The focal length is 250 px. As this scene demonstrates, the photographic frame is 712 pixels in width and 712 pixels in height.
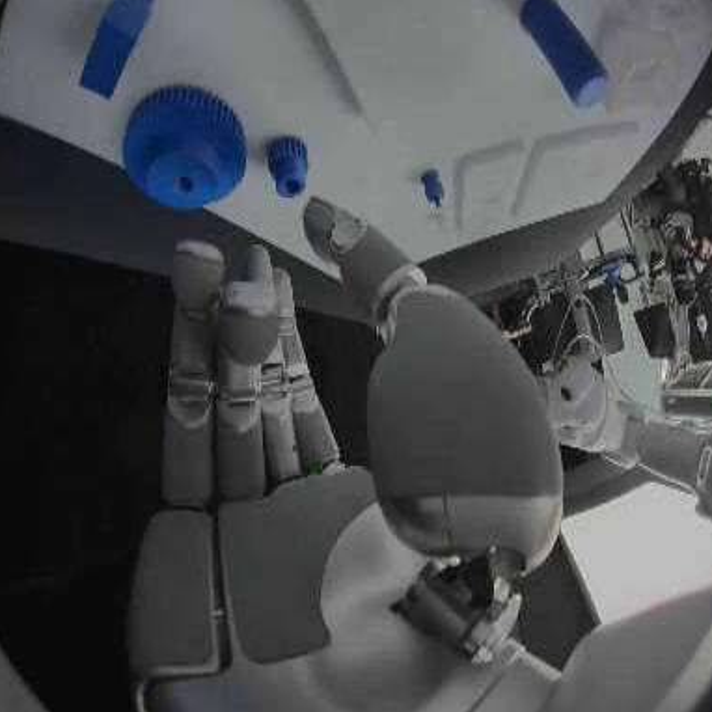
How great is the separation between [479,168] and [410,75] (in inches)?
3.50

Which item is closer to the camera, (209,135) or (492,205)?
(209,135)

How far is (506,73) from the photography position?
0.078m

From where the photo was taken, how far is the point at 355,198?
170 millimetres

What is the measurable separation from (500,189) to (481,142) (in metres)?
0.060

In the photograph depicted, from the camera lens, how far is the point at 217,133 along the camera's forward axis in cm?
7.7

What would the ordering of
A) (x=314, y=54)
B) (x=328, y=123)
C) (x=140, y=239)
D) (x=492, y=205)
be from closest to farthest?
(x=314, y=54) < (x=328, y=123) < (x=140, y=239) < (x=492, y=205)

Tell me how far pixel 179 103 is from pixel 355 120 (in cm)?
8.4

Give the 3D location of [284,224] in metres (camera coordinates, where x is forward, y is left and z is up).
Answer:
(0.181, 0.056, 0.082)

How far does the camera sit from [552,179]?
16.2 cm

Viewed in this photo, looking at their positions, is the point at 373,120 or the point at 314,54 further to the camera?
the point at 373,120

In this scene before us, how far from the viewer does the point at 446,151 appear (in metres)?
0.137

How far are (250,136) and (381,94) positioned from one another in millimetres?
67

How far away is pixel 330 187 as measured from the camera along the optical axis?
15.3 cm

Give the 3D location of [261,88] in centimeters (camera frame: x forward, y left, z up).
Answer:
(7.8, 4.0, 9.1)

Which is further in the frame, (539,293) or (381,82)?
(539,293)

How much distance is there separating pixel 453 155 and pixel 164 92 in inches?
6.62

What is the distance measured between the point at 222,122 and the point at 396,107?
83 millimetres

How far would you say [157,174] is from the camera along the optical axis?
7.5cm

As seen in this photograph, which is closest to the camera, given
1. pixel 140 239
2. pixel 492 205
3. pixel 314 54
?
pixel 314 54

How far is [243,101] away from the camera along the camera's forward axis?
3.17 inches

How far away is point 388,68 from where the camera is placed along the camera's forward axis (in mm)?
78

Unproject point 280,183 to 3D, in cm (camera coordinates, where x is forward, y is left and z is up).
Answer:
(10.6, 3.6, 6.6)
